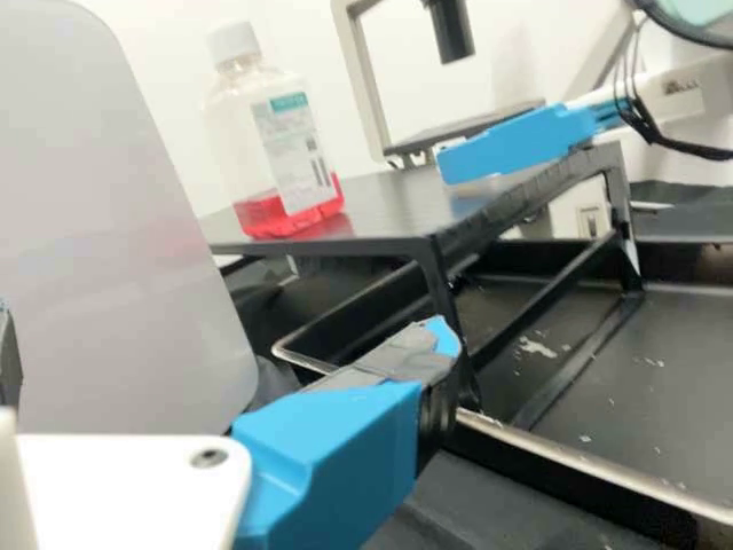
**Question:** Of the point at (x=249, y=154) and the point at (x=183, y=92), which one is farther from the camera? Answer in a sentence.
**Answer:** When the point at (x=183, y=92) and the point at (x=249, y=154) are compared by camera distance, the farther is the point at (x=183, y=92).

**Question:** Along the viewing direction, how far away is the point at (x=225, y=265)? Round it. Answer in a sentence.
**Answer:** In this image, the depth of the point at (x=225, y=265) is roughly 97 cm.

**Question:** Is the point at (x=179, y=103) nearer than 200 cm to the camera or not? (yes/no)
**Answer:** yes

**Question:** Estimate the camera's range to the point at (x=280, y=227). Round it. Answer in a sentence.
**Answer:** The estimated depth of the point at (x=280, y=227) from the camera is 40 cm.

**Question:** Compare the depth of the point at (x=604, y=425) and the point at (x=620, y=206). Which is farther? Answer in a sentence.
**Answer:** Checking the point at (x=604, y=425) against the point at (x=620, y=206), the farther from the camera turns out to be the point at (x=620, y=206).

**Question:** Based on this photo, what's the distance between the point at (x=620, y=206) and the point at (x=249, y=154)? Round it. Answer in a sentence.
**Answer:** Measured point to point, the point at (x=620, y=206) and the point at (x=249, y=154) are 30 cm apart.

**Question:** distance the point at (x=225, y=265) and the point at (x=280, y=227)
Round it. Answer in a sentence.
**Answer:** The Euclidean distance from the point at (x=225, y=265) to the point at (x=280, y=227) measures 60 cm.

